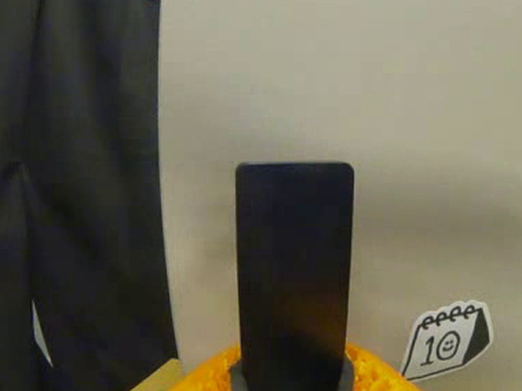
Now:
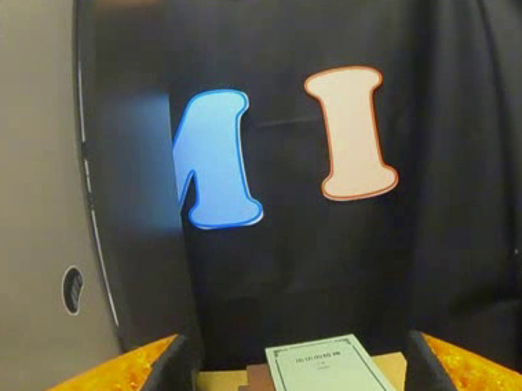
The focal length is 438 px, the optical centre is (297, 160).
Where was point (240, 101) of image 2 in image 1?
out of view
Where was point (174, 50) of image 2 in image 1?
hidden
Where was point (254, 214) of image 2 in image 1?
out of view
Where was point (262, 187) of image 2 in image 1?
out of view
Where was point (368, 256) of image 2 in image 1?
out of view
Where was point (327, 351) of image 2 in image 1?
out of view
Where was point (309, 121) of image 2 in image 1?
out of view
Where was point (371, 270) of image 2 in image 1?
out of view
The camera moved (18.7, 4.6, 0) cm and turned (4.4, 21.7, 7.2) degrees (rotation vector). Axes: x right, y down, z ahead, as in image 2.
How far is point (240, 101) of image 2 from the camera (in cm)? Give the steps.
Same point in image 1: out of view, so can't triangulate
Depth by eye ~ 84.0 cm
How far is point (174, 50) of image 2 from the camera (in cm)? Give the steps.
Same point in image 1: hidden, so can't triangulate
Depth by eye ~ 82.1 cm
